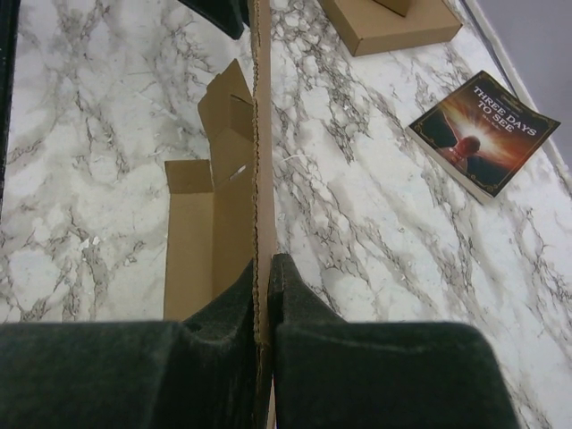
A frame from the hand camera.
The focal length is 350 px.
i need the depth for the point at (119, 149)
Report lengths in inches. About 15.3 inches.
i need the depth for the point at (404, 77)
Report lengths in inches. About 20.9 inches.
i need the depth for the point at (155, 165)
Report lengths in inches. About 15.3 inches.
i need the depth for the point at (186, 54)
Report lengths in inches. About 18.3 inches.
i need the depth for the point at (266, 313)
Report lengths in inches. About 3.5 inches.
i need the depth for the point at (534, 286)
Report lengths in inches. About 16.8 inches.
